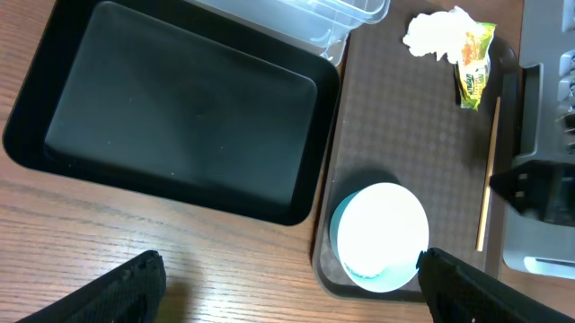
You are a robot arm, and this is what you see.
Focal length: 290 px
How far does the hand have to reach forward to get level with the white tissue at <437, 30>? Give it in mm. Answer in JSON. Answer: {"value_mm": 359}
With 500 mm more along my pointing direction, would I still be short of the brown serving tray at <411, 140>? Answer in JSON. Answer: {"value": false}
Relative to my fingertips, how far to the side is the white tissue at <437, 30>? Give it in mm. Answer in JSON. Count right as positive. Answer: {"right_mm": 200}
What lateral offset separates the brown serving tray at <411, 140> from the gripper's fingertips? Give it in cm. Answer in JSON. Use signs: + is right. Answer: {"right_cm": 16.7}
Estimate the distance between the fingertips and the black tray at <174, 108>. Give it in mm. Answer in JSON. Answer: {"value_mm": 257}
